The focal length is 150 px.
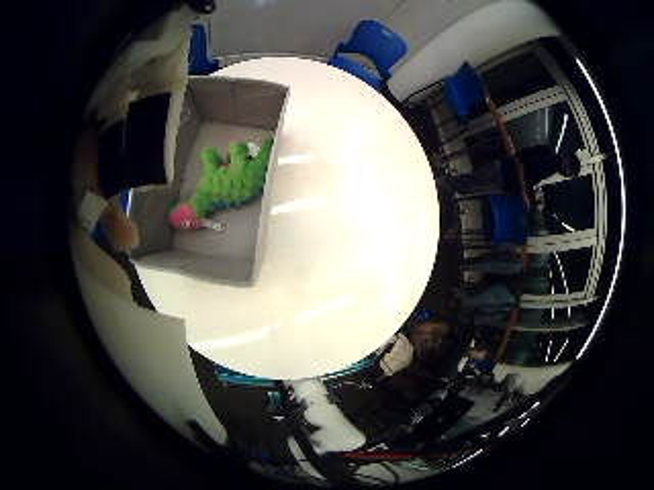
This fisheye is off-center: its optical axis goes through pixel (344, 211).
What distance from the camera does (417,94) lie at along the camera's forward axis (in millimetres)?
1516

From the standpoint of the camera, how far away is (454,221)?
202.4 centimetres

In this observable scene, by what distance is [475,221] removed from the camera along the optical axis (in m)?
2.018

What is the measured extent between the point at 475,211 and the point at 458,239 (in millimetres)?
612

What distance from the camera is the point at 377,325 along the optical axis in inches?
16.28

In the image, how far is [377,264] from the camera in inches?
17.40

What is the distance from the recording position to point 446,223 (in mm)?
1920

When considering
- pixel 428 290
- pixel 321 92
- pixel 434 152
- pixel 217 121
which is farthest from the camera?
pixel 434 152

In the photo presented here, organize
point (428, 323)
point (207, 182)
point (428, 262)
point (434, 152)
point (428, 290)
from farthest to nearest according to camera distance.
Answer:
point (434, 152)
point (428, 290)
point (428, 323)
point (428, 262)
point (207, 182)

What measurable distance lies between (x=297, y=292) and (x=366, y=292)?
0.668ft

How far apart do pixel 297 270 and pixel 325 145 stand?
1.125ft

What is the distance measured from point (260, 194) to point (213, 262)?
17.4 cm

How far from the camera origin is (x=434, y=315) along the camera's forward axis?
3.453ft

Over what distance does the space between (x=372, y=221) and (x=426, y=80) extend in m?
1.913

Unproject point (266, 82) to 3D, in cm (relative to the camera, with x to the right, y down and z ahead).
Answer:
(-14.0, -22.4, 19.8)

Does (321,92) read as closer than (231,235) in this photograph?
No

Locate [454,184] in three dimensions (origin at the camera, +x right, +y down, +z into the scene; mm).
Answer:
(1140, -251, 1363)

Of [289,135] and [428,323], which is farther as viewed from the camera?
[428,323]

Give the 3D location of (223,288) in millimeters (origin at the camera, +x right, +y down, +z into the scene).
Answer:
(-276, 182, 258)

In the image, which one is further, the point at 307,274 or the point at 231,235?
the point at 307,274

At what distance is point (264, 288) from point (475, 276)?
286.8 centimetres

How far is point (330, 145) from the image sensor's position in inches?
16.62

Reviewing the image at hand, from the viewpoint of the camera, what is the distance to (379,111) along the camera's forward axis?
53.6cm
